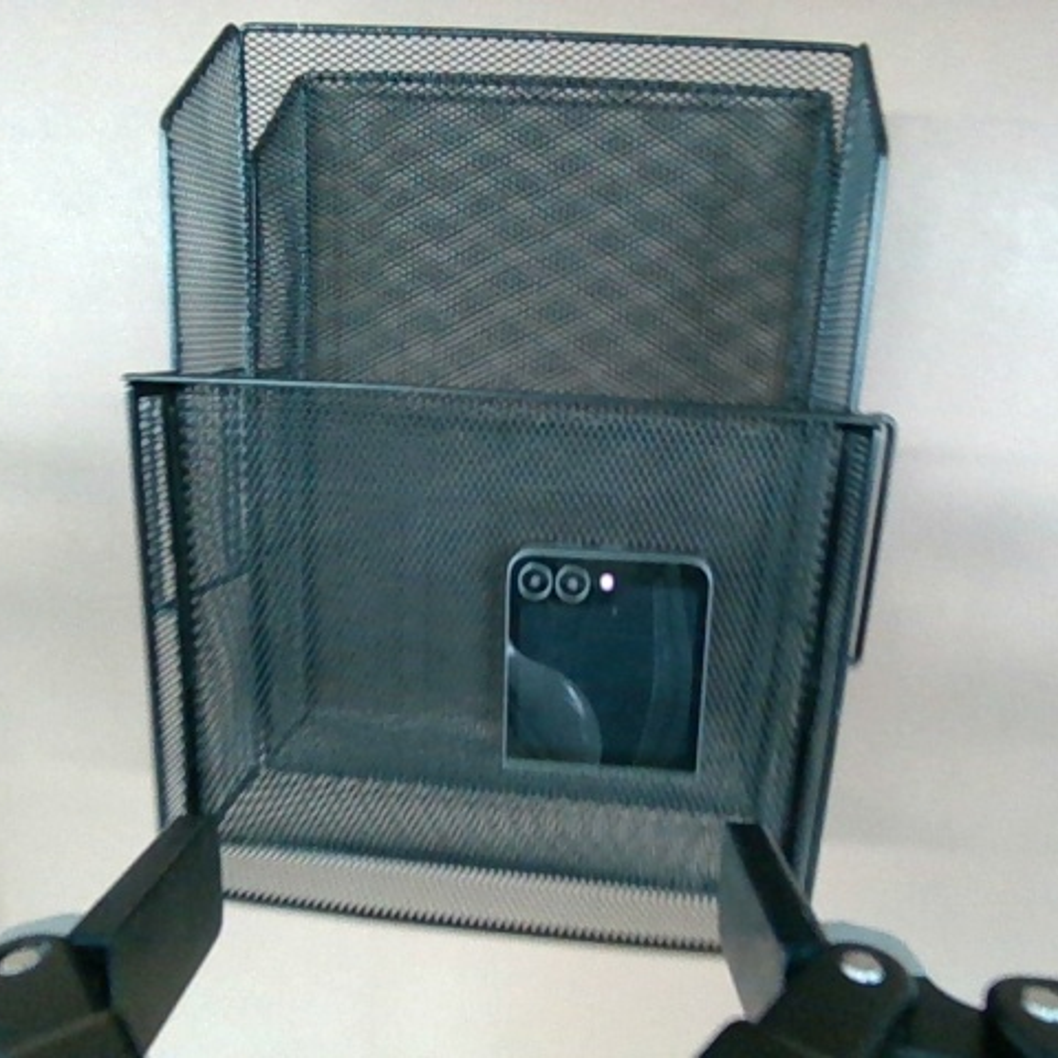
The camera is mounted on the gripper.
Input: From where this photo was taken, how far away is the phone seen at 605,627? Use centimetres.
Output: I'd estimate 30.0cm.
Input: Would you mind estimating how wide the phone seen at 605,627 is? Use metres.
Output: Close to 0.070m.
